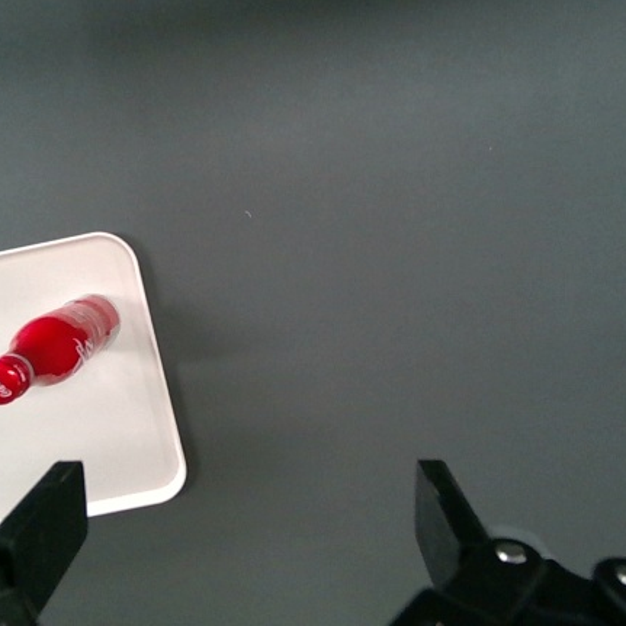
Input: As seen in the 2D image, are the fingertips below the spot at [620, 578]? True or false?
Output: False.
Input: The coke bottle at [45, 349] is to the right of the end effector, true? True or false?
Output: false
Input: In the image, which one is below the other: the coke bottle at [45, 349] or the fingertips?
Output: The fingertips.
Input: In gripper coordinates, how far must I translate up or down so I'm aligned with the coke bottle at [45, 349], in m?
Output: 0.026 m down.
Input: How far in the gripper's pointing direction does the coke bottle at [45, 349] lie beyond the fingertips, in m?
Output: 0.232 m forward.
